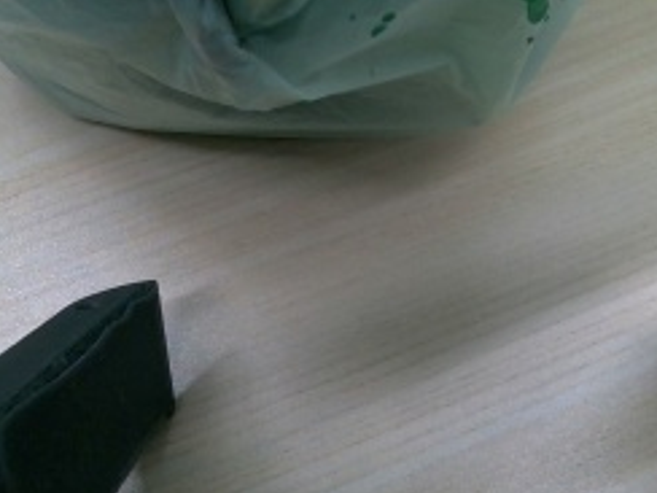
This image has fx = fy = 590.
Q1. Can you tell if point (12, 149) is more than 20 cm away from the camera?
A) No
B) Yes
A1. A

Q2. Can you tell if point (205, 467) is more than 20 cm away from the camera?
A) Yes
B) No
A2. B

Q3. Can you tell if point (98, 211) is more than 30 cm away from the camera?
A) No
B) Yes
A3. A

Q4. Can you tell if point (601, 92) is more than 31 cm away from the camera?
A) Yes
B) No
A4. B

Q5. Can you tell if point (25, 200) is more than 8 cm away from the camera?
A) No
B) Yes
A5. B

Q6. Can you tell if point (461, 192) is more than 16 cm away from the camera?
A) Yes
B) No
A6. B

